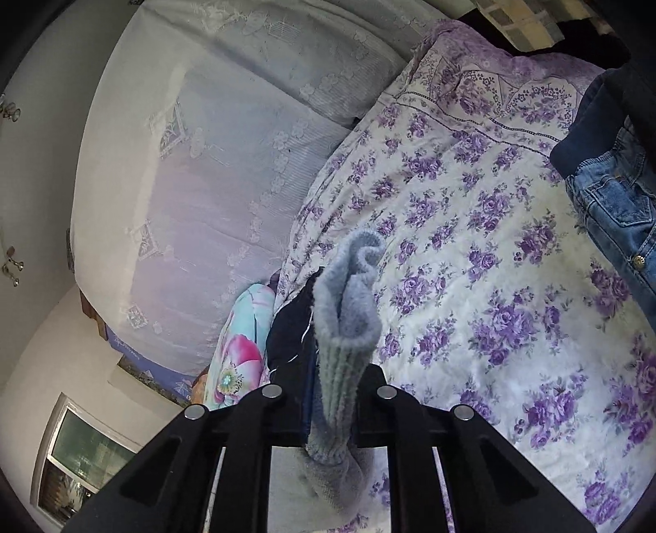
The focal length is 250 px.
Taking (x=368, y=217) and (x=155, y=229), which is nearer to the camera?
(x=368, y=217)

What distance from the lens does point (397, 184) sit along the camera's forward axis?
0.463 meters

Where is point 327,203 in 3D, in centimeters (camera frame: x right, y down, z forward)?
(-0.5, -18.8, 60.7)

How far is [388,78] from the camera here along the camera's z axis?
0.461 m

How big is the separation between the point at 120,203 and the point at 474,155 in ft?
3.676

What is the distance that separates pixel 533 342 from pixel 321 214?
0.550 meters

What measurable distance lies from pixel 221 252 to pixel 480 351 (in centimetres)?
81.5

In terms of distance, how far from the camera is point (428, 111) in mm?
377

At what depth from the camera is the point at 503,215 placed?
0.807 feet

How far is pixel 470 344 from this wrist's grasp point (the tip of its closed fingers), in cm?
17.0

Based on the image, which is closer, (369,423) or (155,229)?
(369,423)

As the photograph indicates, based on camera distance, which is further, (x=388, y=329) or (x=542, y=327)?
(x=388, y=329)

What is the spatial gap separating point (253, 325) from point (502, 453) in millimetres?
778

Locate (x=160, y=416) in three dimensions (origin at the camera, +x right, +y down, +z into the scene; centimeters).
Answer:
(-133.3, 108.6, 145.0)

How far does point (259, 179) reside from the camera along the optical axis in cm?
64.0

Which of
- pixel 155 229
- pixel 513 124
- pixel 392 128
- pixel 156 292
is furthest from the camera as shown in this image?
pixel 156 292

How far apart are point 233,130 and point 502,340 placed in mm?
708

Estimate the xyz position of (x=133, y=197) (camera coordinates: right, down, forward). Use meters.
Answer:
(-0.718, -0.302, 0.686)

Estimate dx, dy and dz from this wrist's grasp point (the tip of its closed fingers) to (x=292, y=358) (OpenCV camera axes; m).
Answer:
(-0.079, 0.127, 0.376)

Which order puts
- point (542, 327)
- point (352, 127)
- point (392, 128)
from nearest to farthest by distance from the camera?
point (542, 327) < point (392, 128) < point (352, 127)

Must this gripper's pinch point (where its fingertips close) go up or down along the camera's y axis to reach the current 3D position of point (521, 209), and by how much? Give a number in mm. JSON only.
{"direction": "up", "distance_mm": 118}

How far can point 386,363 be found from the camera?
0.313 meters

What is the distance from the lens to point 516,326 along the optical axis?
0.597ft

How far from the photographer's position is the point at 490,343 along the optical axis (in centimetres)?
20.0

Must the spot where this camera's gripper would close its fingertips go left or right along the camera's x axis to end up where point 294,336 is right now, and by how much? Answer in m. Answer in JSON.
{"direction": "left", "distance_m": 0.072}

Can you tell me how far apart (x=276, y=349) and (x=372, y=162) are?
0.464 meters

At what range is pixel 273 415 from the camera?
70mm
